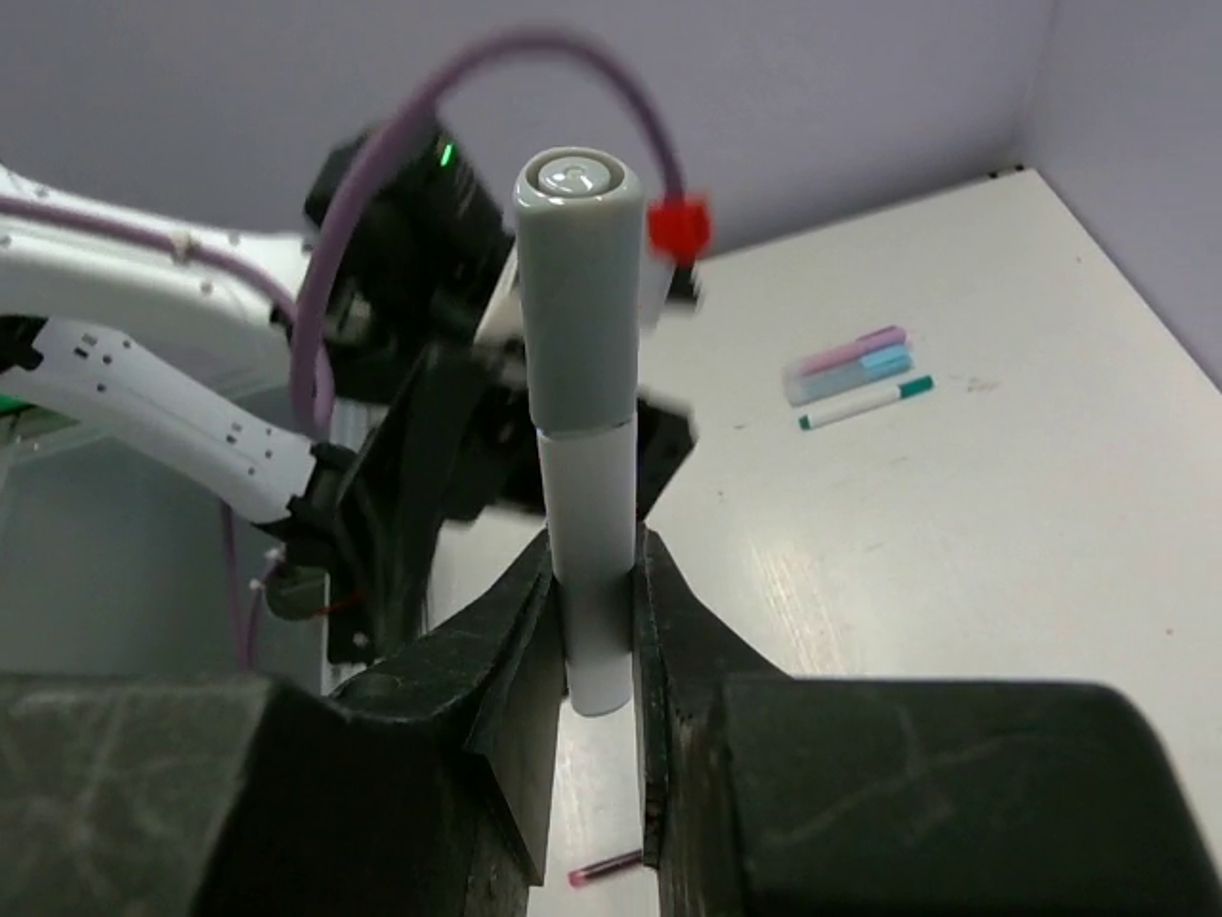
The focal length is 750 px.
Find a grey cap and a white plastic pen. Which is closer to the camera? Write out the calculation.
Grey cap: pixel (579, 201), depth ≈ 6.6 cm
White plastic pen: pixel (846, 405), depth ≈ 68.6 cm
Comparison: 6.6 < 68.6
Closer to the camera: grey cap
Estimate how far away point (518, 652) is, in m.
0.087
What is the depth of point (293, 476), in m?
0.565
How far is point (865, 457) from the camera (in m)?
0.657
